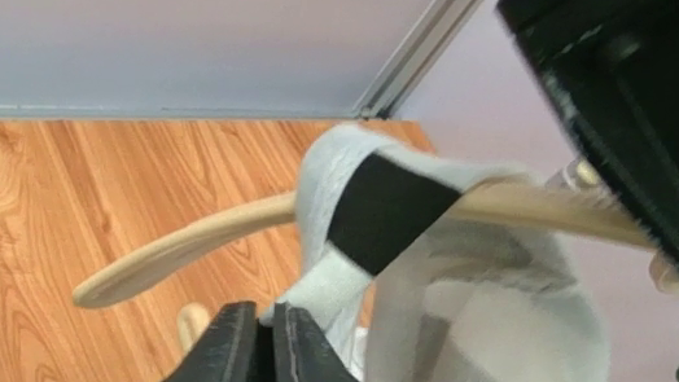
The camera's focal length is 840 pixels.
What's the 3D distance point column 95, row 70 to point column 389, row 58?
348 mm
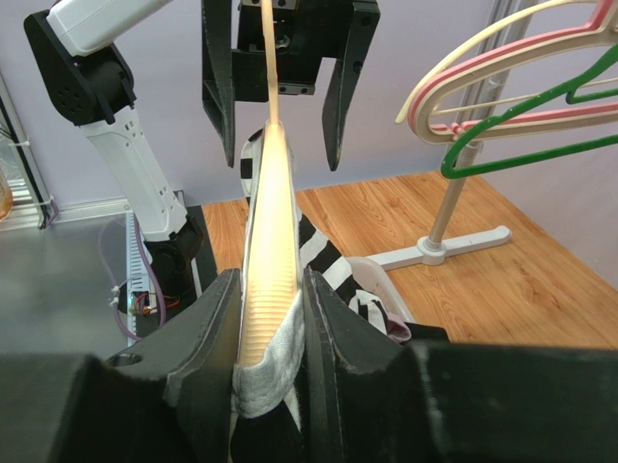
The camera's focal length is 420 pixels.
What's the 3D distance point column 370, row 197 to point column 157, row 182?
555 mm
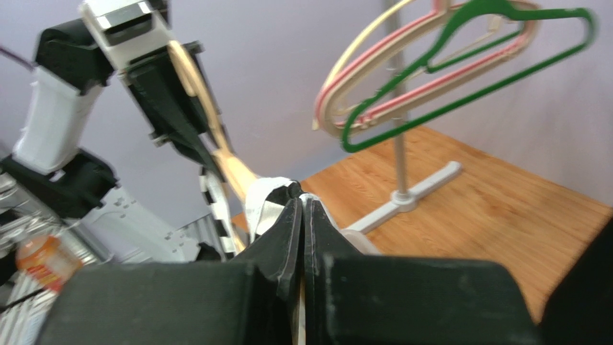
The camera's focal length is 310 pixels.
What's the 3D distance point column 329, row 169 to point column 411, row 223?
326 mm
